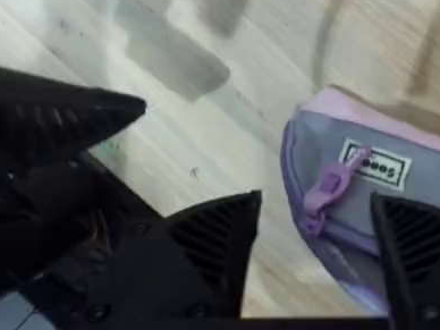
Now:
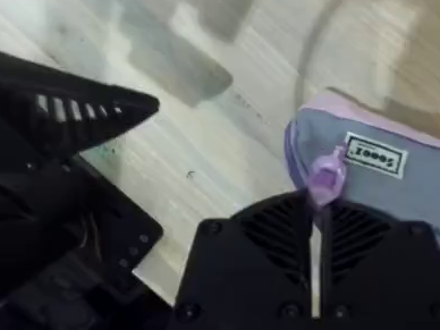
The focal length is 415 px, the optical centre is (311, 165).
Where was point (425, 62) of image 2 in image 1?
[436, 58]
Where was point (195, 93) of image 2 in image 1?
[194, 88]
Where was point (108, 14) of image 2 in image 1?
[104, 6]
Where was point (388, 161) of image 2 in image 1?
[389, 171]
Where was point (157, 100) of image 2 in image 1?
[143, 102]
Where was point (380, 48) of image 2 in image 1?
[386, 42]
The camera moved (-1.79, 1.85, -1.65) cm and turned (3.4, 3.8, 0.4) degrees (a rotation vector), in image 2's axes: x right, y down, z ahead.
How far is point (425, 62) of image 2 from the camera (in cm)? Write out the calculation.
Same point in image 1: (436, 58)
Lens distortion: small
With the camera's turn undone = (436, 58) rotated by (-3.4, -3.8, -0.4) degrees = (404, 85)
Parallax in y = 85 − 62 = 23 px
Pixels from centre = 85 − 165 = -80 px
Depth = (focal length × move down − pixels from centre × move ahead) ÷ parallax = (415 × 1.85 − (-80) × (-1.65)) ÷ 23 = (767.75 − 132) ÷ 23 = 635.75 ÷ 23 = 27.6 cm
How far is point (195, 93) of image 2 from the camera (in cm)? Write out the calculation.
Same point in image 1: (194, 88)
Lens distortion: small
With the camera's turn undone = (194, 88) rotated by (-3.4, -3.8, -0.4) degrees = (164, 113)
Parallax in x = 164 − 195 = -31 px
Pixels from centre = 164 − 311 = -147 px
Depth = (focal length × move right − pixels from centre × move ahead) ÷ parallax = (415 × (-1.79) − (-147) × (-1.65)) ÷ (-31) = (-742.85 − 242.55) ÷ (-31) = -985.4 ÷ (-31) = 31.8 cm
